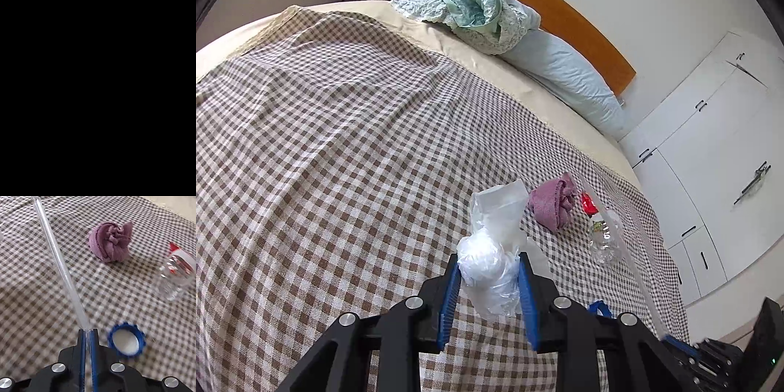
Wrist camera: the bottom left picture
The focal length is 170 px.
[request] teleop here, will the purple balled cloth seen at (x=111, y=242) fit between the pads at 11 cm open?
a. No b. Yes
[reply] b
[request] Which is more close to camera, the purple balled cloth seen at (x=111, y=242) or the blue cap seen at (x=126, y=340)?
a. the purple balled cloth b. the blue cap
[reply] b
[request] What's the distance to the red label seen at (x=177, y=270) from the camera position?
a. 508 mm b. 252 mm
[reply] b
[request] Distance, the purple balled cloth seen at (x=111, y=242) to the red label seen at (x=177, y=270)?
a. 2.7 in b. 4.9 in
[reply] b
